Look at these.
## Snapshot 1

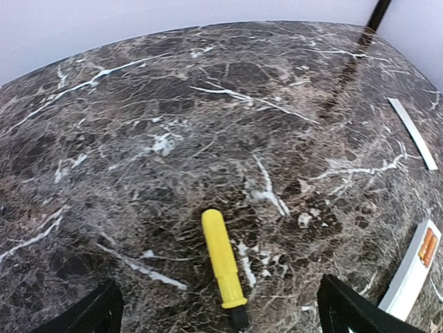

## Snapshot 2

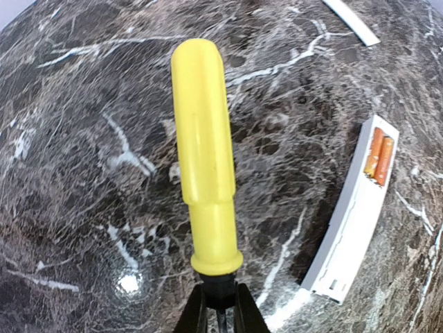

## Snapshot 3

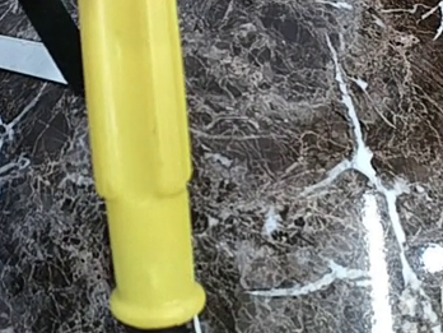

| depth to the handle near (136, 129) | 7.0 cm. |
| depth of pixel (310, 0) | 31.3 cm. |
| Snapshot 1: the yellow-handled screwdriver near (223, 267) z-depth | 16.9 cm. |
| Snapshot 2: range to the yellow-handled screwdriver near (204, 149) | 7.2 cm. |
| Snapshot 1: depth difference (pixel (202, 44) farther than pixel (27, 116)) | 10.2 cm. |
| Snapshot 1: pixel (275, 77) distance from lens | 31.8 cm. |
